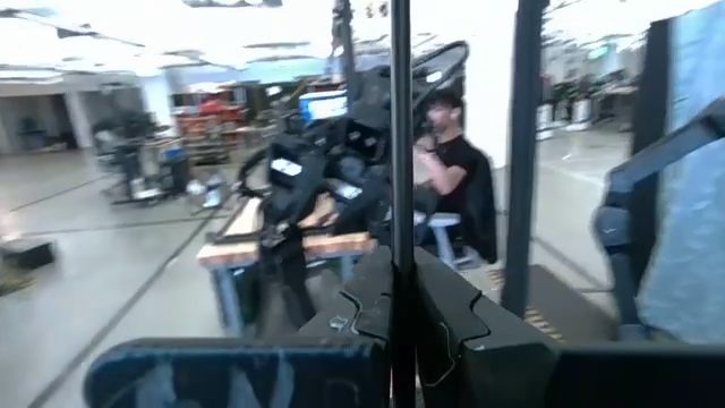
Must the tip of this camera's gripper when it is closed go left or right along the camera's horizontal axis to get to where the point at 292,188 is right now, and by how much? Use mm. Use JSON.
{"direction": "left", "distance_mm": 91}

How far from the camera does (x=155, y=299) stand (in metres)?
2.93

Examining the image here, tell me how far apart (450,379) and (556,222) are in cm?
398.8

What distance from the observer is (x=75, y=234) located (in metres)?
4.40

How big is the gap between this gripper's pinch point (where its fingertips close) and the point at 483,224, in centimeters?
204.0

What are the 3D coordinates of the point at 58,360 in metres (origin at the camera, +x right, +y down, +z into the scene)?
(-1.967, 0.988, 2.327)

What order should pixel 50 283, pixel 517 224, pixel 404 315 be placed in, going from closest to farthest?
pixel 404 315 → pixel 517 224 → pixel 50 283

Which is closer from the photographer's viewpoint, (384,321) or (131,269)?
(384,321)

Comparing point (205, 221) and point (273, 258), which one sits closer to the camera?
point (273, 258)

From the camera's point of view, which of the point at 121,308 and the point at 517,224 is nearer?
the point at 517,224

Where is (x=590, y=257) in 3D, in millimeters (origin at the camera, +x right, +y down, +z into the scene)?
(1913, 431, 3081)

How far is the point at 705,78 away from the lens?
1.80 meters

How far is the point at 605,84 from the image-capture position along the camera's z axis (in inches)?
183.15

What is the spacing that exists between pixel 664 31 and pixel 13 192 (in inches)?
268.79

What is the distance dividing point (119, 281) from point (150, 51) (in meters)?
2.81

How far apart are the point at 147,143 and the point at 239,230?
361.7 centimetres

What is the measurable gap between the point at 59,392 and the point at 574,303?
3342mm

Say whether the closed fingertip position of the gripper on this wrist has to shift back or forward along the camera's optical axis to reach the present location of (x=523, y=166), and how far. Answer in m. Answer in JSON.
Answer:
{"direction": "forward", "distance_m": 0.447}

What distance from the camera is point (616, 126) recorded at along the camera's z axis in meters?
4.82

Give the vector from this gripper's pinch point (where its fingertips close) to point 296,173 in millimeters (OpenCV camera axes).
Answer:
(-86, -56, 297)

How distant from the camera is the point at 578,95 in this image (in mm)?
4732

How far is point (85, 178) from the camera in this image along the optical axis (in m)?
5.33

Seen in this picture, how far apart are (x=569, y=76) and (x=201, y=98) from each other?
187.50 inches

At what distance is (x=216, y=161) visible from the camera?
5.00 metres

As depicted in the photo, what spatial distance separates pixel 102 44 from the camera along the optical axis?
4452mm

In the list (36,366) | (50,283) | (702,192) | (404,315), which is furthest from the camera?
(50,283)

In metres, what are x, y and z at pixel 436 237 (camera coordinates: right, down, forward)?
(0.412, 0.175, 2.109)
